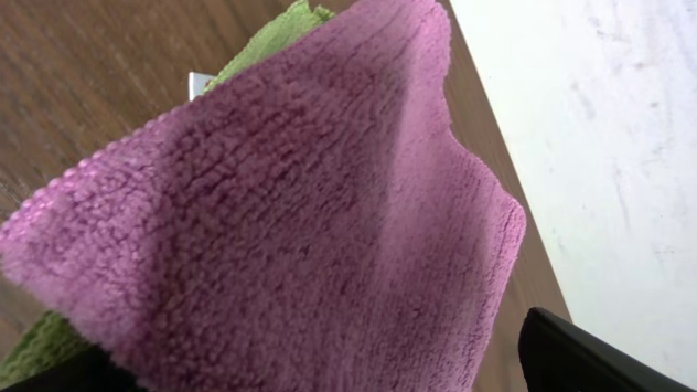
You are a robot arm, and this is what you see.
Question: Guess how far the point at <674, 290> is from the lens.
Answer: Approx. 11.9 inches.

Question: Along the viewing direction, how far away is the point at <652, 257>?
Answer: Approx. 11.6 inches.

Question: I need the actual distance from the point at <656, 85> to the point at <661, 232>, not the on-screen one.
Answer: Approx. 4.9 inches.

